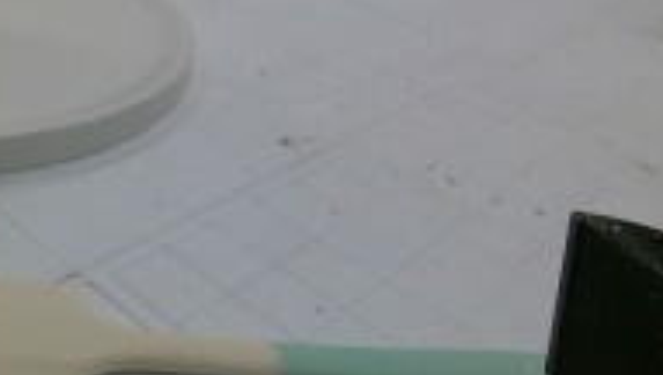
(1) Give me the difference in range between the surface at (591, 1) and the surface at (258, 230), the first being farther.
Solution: 0.316 meters
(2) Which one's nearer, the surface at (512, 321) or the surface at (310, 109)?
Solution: the surface at (512, 321)
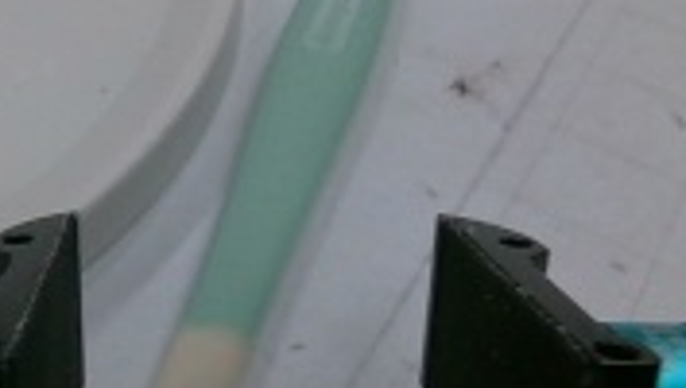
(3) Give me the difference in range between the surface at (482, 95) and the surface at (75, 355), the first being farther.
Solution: 0.075 meters
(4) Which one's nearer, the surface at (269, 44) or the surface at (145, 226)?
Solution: the surface at (145, 226)
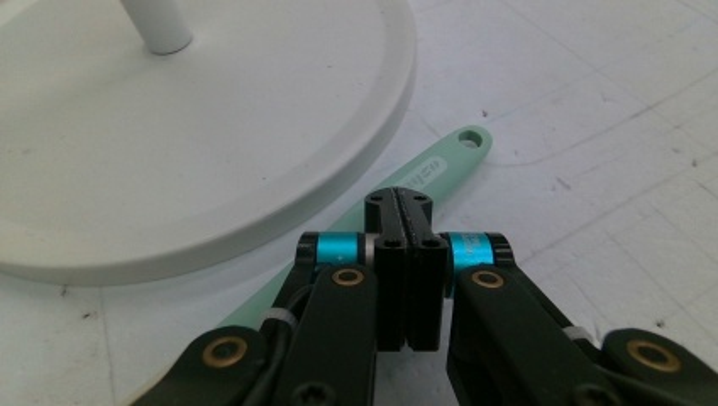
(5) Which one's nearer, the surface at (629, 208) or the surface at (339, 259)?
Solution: the surface at (339, 259)
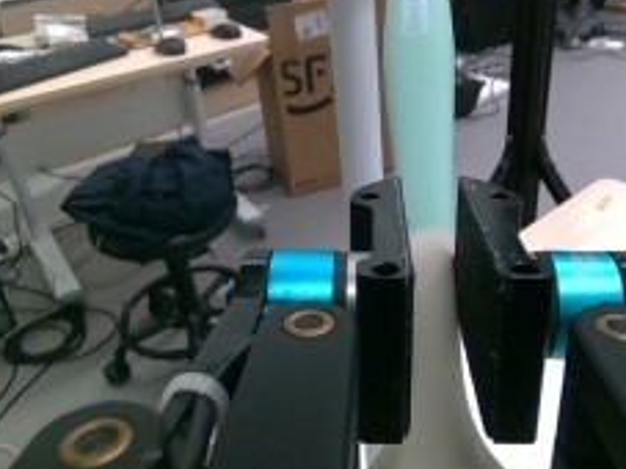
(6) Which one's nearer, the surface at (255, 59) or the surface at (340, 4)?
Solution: the surface at (340, 4)
